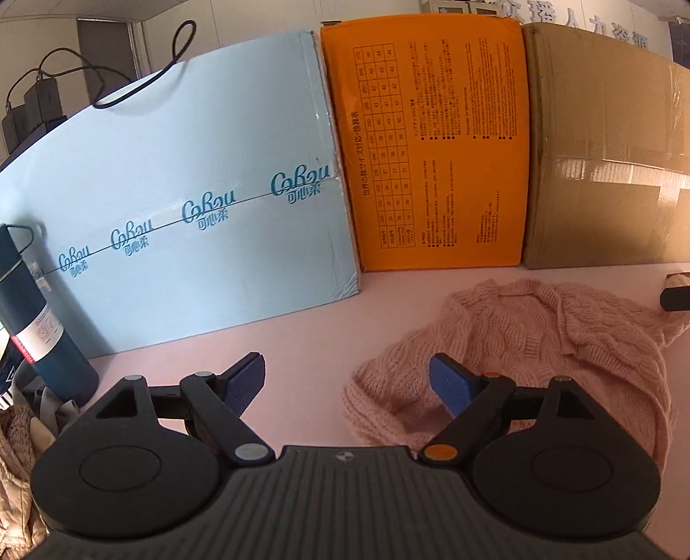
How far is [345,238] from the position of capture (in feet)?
1.049

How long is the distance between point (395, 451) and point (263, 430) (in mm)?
211

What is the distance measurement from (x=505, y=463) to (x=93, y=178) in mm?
349

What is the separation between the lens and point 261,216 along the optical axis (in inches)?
11.32

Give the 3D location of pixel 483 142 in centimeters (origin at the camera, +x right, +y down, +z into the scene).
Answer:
(13.9, -14.0, 28.3)

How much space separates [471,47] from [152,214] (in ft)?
1.118

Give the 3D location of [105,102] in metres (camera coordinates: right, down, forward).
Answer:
(-0.210, -0.157, 0.191)

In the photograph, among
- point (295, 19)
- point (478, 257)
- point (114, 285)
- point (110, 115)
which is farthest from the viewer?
point (295, 19)

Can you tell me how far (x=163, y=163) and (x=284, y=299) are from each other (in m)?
0.189

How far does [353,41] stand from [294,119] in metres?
0.106

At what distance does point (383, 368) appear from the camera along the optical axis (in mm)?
210

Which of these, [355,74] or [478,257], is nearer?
[355,74]

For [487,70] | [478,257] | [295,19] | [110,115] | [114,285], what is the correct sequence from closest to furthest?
1. [110,115]
2. [487,70]
3. [114,285]
4. [478,257]
5. [295,19]

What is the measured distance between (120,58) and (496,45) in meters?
4.262

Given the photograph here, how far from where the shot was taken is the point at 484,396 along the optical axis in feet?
0.273

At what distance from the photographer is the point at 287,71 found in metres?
0.223

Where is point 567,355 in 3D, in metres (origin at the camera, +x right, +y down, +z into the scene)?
(0.190, 0.063, 0.224)

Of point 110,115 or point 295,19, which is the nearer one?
point 110,115

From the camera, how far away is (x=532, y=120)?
25.4 cm

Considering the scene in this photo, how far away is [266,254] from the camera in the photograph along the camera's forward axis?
0.309 m

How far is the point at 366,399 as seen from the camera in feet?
0.618

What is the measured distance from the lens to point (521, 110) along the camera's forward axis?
25.3cm

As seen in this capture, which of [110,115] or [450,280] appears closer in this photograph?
[110,115]
